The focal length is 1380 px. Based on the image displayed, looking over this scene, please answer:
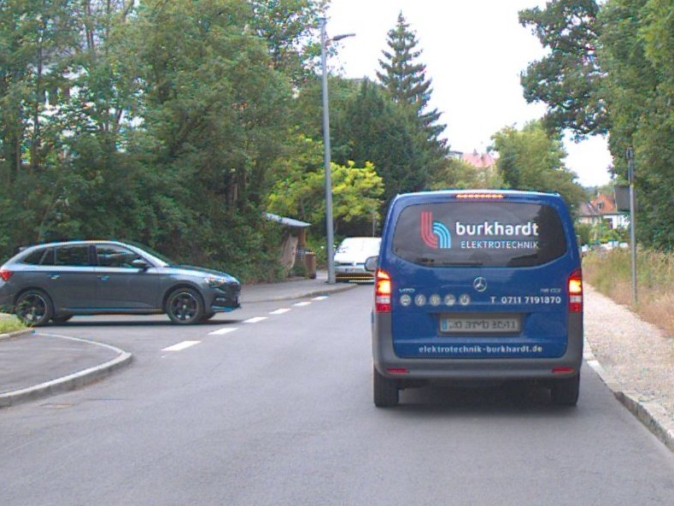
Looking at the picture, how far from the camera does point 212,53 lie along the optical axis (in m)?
37.3

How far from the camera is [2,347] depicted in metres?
19.4

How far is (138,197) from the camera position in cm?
3580

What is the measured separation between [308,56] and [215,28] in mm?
2934

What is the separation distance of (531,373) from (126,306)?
14.0 m

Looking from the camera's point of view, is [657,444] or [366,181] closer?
[657,444]

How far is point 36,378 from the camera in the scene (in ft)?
47.4

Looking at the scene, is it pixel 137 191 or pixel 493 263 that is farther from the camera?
pixel 137 191

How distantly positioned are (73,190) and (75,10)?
18.7 ft

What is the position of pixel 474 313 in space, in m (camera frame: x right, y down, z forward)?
(1.16, 0.48, 11.56)

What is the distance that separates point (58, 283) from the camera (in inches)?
968

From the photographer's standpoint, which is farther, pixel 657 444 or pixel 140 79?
pixel 140 79

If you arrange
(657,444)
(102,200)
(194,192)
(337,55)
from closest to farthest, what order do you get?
(657,444) → (102,200) → (194,192) → (337,55)

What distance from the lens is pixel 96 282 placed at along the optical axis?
80.3ft

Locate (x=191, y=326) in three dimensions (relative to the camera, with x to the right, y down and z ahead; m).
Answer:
(-2.52, 1.20, 24.34)

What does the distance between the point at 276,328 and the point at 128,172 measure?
1343 centimetres

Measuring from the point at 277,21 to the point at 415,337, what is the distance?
3307 centimetres

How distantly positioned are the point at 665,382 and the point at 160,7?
27.1m

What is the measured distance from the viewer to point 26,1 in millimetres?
32608

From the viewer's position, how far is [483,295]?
37.9ft

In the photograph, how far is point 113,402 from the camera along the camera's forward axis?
13359 millimetres

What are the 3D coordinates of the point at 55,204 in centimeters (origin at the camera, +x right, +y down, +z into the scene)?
(-688, -113, 3447)

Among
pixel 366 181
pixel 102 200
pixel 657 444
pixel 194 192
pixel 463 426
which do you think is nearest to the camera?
pixel 657 444
